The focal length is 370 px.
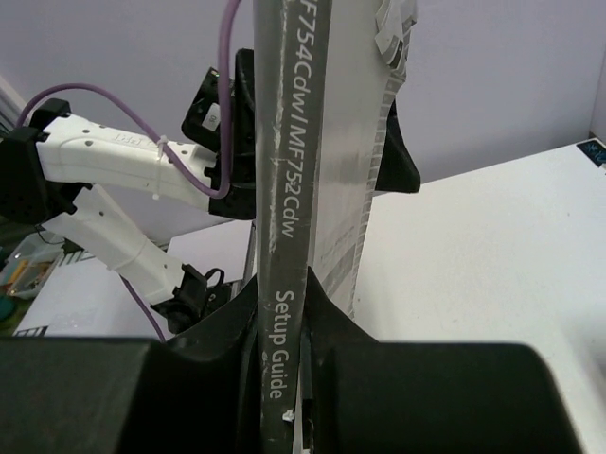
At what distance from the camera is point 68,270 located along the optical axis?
1.010 meters

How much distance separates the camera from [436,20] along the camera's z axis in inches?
23.83

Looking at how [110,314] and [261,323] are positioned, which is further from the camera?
[110,314]

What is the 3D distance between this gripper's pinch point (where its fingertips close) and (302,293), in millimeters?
65

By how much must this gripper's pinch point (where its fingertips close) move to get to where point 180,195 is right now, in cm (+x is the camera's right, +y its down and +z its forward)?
(-13.0, -5.8, 26.2)

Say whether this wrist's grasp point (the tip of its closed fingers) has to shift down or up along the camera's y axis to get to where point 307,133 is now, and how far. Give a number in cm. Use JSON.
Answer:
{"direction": "up", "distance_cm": 3.6}

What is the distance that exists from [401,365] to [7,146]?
0.454m

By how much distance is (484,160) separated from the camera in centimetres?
78.4

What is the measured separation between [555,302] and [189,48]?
68.9cm

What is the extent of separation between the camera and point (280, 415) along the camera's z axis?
0.304 feet

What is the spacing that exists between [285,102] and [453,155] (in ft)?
2.590

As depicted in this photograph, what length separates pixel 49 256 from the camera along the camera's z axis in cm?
266.9

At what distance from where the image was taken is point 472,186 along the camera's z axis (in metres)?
0.718

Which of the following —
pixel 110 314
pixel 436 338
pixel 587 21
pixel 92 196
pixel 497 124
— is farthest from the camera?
pixel 110 314

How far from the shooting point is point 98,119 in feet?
2.269

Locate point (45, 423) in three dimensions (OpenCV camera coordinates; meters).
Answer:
(-0.020, 0.015, 0.029)

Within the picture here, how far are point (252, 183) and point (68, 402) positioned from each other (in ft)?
0.875

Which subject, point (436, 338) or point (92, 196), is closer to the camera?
point (92, 196)

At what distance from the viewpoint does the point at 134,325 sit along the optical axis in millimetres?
759

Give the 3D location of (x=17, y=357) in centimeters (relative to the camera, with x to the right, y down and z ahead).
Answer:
(-2.5, 1.1, 3.2)

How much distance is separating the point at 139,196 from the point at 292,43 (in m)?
0.874

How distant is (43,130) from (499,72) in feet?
2.327

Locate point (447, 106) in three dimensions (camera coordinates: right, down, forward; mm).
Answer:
(276, -242, 706)

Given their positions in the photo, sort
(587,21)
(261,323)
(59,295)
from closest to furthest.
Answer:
(261,323)
(587,21)
(59,295)

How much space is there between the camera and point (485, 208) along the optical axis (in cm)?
67.1

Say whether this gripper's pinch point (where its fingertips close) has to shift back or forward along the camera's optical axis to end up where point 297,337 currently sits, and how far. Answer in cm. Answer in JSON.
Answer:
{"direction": "back", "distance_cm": 6.3}
